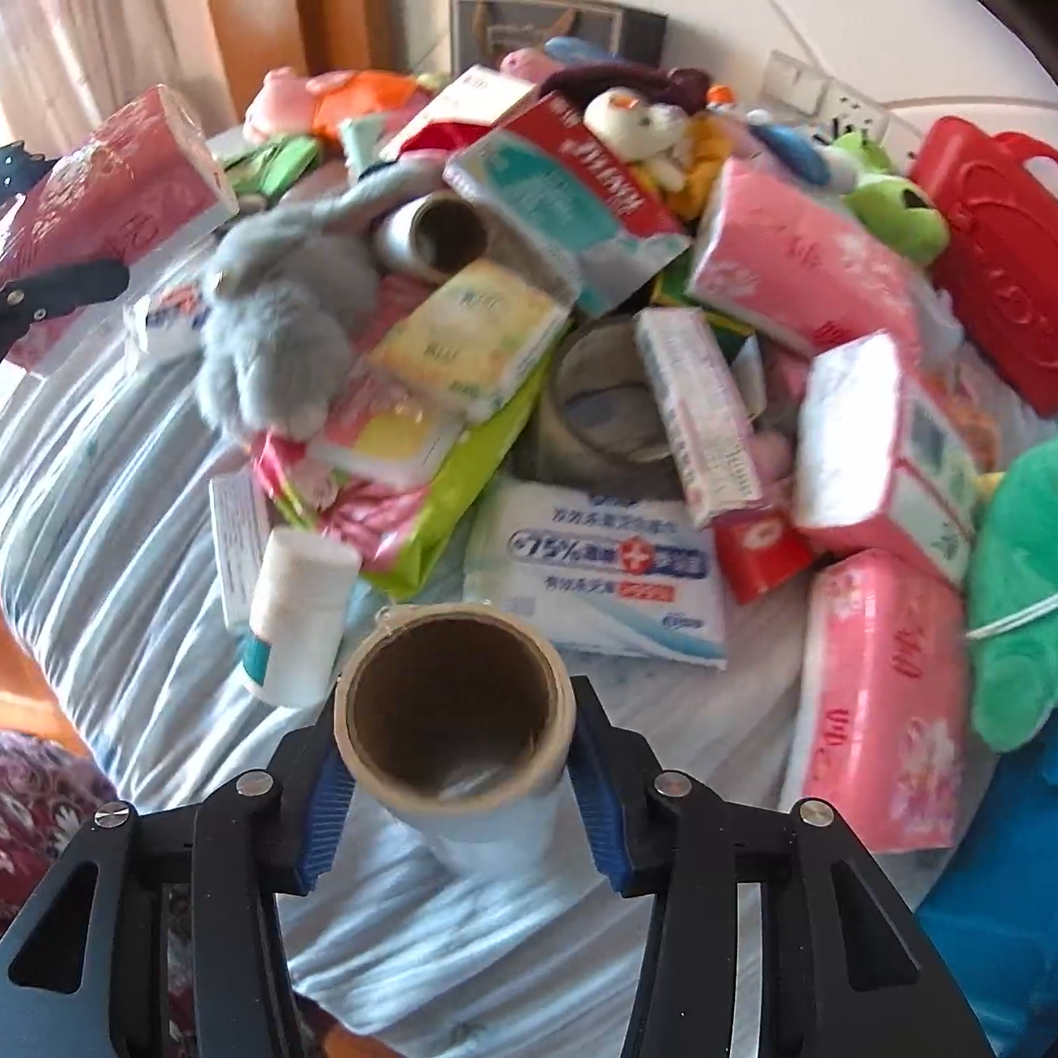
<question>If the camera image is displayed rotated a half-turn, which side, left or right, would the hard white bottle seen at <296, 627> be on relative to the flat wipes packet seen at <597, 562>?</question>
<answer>right</answer>
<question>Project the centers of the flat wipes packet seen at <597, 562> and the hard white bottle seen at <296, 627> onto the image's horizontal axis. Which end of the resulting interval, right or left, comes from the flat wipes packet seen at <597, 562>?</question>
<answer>right</answer>
